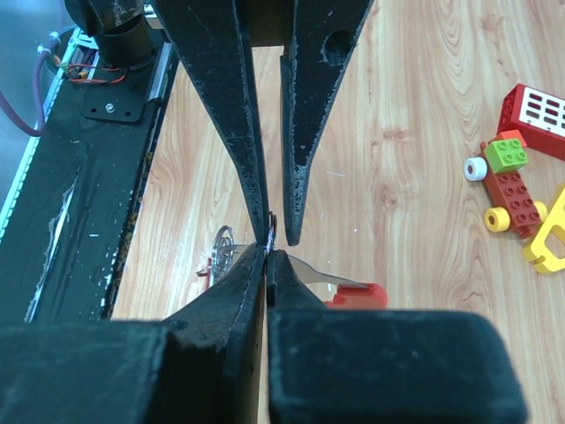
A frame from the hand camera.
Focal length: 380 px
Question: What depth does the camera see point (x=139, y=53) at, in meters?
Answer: 0.451 metres

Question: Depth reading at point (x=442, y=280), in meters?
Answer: 0.405 metres

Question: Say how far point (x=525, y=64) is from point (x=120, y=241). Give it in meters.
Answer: 0.583 metres

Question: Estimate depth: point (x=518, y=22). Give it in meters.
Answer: 0.561 metres

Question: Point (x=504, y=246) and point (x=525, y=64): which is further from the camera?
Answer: point (x=525, y=64)

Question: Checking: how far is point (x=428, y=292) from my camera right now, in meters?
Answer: 0.398 metres

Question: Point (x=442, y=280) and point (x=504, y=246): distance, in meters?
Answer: 0.088 metres

